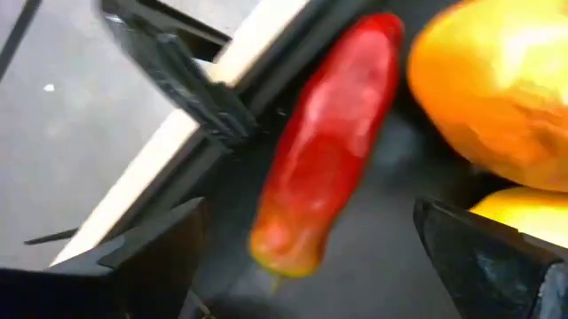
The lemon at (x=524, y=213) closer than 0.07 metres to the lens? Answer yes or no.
No
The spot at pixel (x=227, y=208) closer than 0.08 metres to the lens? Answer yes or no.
No
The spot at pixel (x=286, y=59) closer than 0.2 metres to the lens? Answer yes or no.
Yes
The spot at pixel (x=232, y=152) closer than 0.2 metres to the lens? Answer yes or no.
Yes
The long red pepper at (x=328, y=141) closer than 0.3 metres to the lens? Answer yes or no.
Yes
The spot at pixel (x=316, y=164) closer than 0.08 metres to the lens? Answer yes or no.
No
